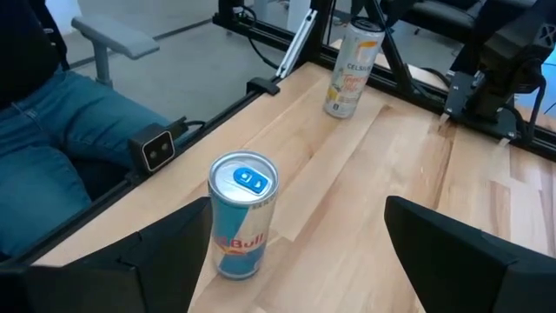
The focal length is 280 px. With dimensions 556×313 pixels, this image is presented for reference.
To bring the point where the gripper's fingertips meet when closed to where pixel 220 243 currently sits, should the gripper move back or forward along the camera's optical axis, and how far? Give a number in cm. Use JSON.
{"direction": "forward", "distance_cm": 13.2}

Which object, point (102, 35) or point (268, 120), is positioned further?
point (102, 35)

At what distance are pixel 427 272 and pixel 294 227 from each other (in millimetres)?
258

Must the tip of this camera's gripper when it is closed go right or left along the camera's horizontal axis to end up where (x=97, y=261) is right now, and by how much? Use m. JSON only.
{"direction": "left", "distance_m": 0.048}

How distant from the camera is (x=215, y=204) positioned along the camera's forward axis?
0.682 ft

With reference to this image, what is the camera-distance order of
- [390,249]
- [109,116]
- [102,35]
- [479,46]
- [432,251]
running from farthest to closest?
[479,46]
[102,35]
[109,116]
[390,249]
[432,251]

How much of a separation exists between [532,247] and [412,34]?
128.04 inches

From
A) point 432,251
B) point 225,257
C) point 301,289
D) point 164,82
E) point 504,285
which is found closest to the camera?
point 504,285

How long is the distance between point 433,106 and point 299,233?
0.405 metres

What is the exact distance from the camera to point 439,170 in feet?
1.436

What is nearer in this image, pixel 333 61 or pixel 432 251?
pixel 432 251

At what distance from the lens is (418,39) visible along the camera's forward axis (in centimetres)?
293.7

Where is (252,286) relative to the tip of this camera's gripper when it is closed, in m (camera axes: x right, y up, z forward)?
(-0.034, -0.109, 0.171)

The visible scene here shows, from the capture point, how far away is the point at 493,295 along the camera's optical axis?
0.060 m

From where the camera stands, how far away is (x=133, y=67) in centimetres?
197.5

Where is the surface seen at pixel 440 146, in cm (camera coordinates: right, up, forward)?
(28.5, 2.1, 48.3)

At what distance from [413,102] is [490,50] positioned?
0.144m

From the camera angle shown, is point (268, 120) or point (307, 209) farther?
point (268, 120)

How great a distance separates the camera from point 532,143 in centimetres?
50.0

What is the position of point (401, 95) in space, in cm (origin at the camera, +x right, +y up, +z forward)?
(25.7, 13.0, 57.0)

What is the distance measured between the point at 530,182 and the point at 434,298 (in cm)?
51.9

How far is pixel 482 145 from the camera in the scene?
50.0 cm

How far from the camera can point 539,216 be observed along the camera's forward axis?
1.306ft

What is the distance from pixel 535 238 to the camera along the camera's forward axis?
36.9 centimetres

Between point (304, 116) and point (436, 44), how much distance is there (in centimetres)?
310.9

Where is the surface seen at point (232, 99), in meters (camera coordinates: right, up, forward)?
(-0.287, 0.388, 1.846)

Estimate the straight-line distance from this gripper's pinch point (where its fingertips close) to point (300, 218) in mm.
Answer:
242
